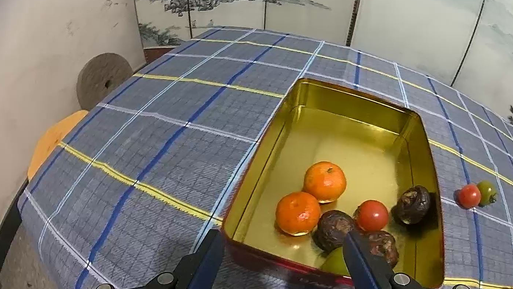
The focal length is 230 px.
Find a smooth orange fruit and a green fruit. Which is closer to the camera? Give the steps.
Smooth orange fruit: pixel (325, 181), depth ≈ 20.1 cm
Green fruit: pixel (335, 264), depth ≈ 15.2 cm
Depths: 15.2 < 20.1
Closer: green fruit
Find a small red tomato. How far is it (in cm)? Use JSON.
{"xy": [370, 216], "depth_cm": 18.6}
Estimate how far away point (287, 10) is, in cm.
86.1
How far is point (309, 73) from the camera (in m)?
0.396
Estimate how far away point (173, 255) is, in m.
0.175
